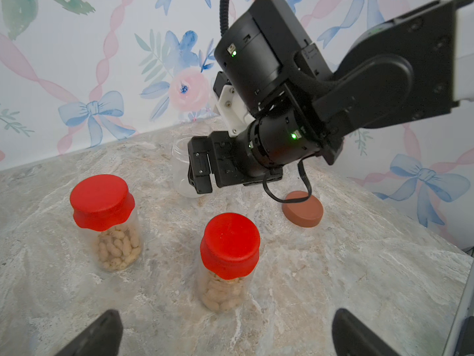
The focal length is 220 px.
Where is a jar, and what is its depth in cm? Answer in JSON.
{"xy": [101, 198], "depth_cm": 26.3}
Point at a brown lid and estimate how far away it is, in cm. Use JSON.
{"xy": [303, 214], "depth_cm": 44.2}
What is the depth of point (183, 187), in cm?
46.0
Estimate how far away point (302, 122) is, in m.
0.187
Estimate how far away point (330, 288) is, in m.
0.357
